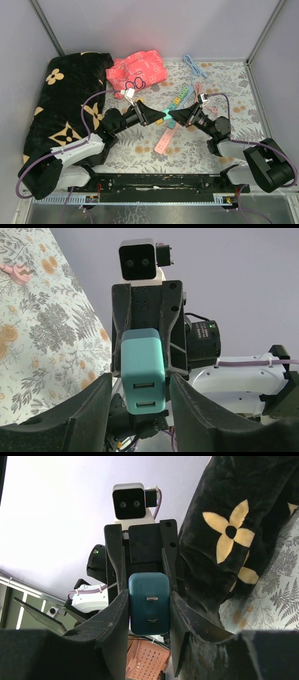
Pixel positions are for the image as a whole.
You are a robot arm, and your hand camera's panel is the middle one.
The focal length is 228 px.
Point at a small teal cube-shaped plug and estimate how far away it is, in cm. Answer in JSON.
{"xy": [144, 372], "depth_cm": 13.3}
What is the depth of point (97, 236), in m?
0.662
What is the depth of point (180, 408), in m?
0.103
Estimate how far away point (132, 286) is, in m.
0.277
